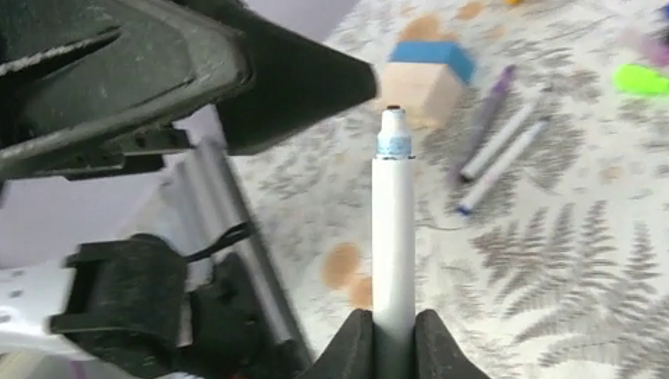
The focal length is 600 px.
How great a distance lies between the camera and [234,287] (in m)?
0.541

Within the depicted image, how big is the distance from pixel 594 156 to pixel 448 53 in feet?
0.471

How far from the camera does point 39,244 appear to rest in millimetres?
750

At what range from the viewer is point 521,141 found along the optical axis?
0.402m

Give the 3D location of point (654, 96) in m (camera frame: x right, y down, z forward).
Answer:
(0.195, -0.057, 0.355)

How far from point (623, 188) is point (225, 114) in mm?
230

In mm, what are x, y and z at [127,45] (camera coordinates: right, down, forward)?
(-54, -37, 169)

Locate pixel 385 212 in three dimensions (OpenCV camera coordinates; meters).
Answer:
(0.011, 0.005, 0.126)

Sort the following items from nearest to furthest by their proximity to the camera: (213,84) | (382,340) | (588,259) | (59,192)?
1. (382,340)
2. (213,84)
3. (588,259)
4. (59,192)

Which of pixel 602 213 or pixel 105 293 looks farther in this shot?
pixel 105 293

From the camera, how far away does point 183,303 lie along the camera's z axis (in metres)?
0.436

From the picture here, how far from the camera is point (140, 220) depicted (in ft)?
2.448

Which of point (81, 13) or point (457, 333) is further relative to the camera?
point (457, 333)

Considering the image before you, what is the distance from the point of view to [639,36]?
1.261ft

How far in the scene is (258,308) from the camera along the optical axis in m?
0.507

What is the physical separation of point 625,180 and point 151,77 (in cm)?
28.3

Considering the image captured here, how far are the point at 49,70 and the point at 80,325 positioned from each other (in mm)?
256

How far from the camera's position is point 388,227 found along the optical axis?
0.126 meters

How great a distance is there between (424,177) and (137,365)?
0.245 meters

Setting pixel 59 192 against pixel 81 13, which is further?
pixel 59 192

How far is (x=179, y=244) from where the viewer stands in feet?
2.164

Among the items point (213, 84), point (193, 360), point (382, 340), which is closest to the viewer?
point (382, 340)

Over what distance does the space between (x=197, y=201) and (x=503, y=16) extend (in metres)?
0.375
